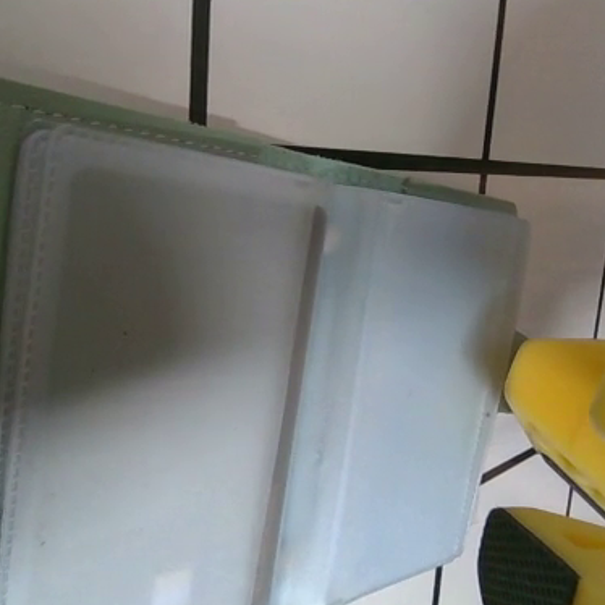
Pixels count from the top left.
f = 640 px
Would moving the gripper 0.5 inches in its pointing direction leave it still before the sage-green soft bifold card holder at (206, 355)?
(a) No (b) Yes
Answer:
(b) Yes
